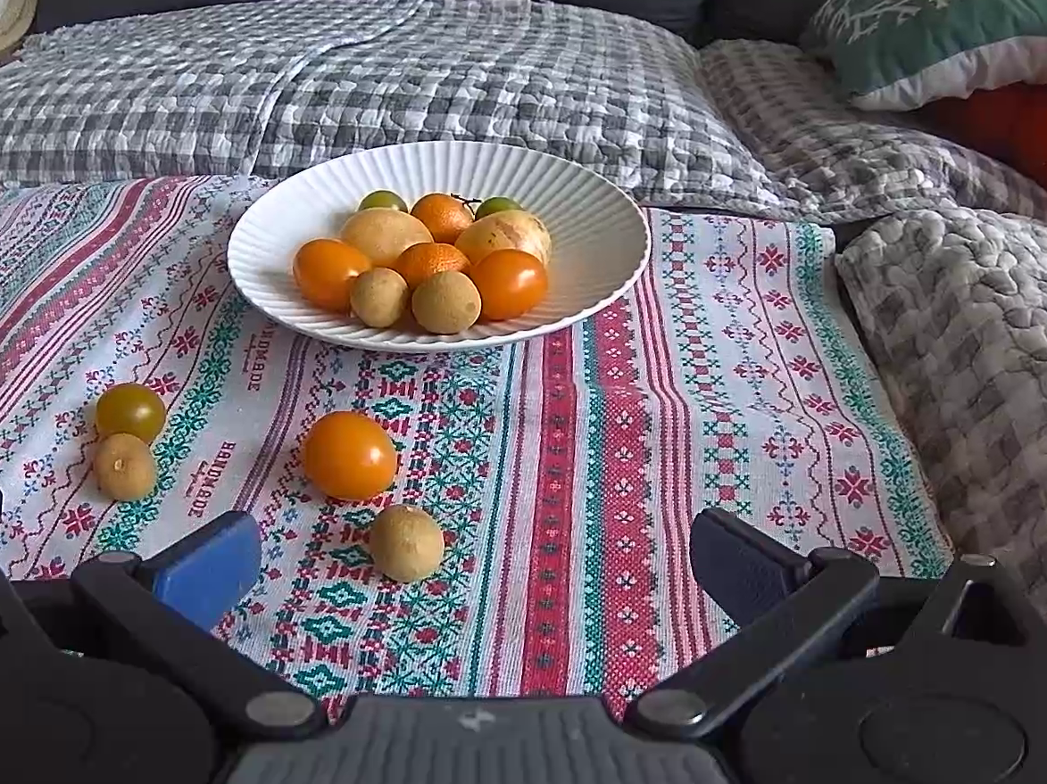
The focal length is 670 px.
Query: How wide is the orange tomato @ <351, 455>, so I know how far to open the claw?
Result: 3.8 cm
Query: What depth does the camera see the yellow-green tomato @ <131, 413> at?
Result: 25.4 cm
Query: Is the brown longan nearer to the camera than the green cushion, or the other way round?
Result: the brown longan
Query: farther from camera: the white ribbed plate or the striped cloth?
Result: the white ribbed plate
